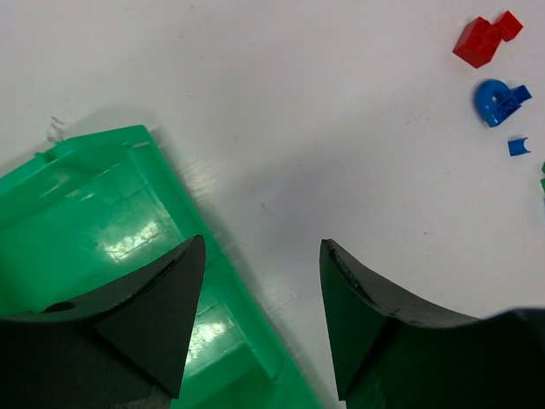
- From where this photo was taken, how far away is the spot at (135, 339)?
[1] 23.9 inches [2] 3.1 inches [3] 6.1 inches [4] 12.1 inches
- [2] 3.1 inches
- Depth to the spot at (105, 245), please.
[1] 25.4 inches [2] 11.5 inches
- [2] 11.5 inches
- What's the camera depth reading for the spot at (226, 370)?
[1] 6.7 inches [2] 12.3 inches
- [2] 12.3 inches
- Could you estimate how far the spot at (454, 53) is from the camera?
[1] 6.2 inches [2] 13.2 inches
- [2] 13.2 inches
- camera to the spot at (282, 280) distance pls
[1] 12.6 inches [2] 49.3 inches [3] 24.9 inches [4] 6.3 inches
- [1] 12.6 inches
